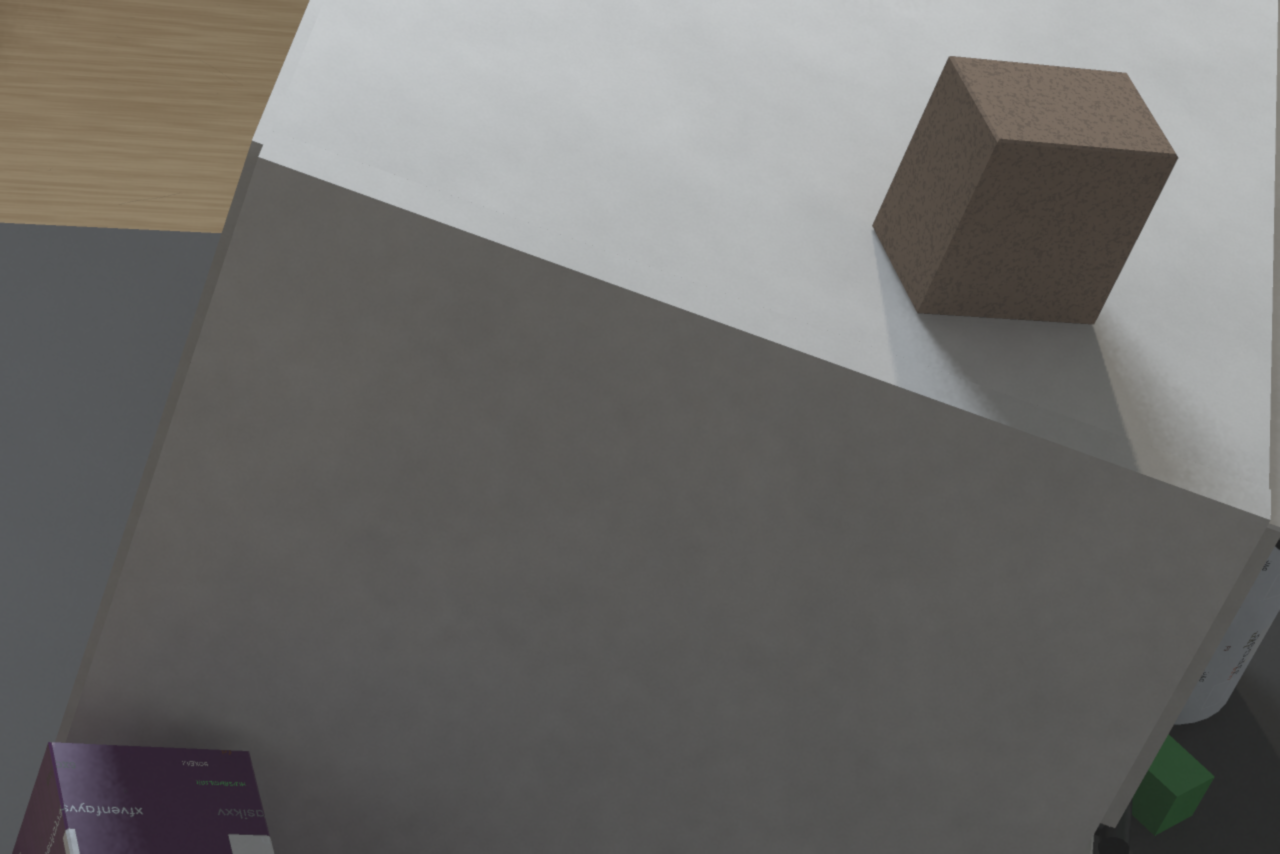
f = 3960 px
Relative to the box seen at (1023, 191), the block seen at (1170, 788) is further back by 0.36 m.
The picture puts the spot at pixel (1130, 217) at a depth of 1.16 m.
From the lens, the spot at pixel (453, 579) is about 1.20 m away.
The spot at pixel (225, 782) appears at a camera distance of 1.22 m.
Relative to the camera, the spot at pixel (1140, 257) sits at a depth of 1.23 m.
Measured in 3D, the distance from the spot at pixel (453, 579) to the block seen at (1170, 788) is 0.41 m.
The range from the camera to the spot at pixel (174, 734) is 1.25 m.
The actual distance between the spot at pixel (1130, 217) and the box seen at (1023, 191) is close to 0.04 m.
